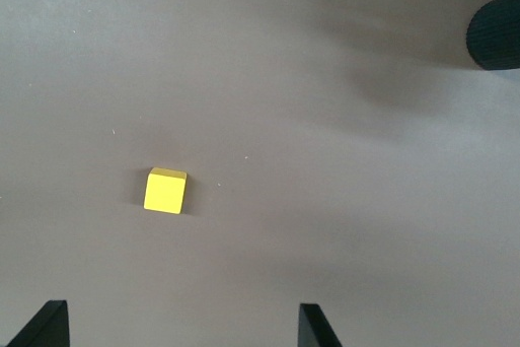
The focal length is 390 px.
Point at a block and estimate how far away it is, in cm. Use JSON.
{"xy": [164, 191], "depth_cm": 52.7}
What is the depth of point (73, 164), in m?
0.568
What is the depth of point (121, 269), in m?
0.600
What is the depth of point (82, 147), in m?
0.563
